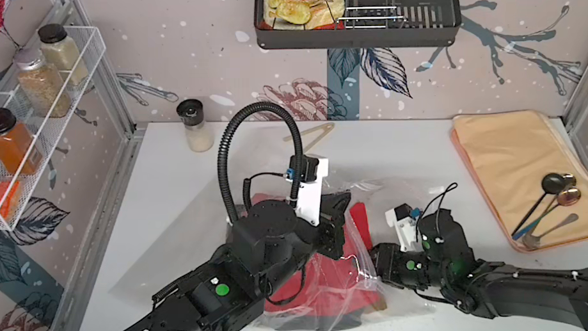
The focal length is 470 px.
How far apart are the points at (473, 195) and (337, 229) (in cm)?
57.8
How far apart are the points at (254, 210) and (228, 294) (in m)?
0.100
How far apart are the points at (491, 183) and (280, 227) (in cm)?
72.8
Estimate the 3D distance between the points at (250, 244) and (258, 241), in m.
0.009
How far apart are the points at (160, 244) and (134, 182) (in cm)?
24.0
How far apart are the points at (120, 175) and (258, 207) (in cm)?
76.9
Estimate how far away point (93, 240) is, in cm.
107.6
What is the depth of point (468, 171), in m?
1.130
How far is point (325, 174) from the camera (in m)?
0.623
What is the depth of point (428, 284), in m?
0.783
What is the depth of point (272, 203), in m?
0.551
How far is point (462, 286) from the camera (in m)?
0.710
